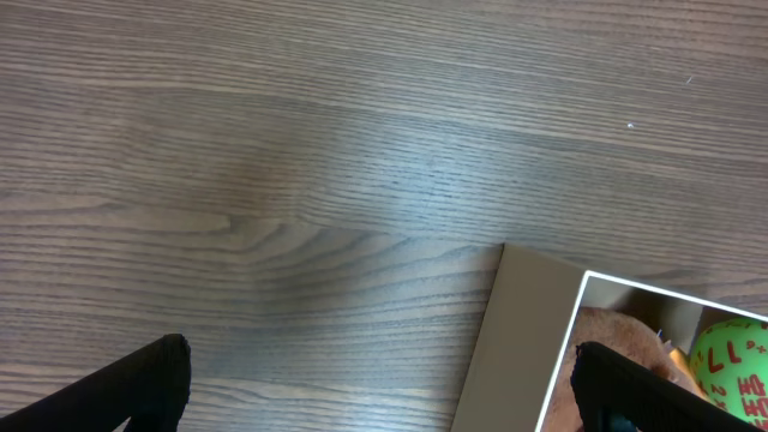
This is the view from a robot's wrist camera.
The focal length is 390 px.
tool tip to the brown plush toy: 8.0 in
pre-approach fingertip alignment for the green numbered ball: Right: 8.0 in and down: 3.9 in
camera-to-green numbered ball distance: 8.9 in
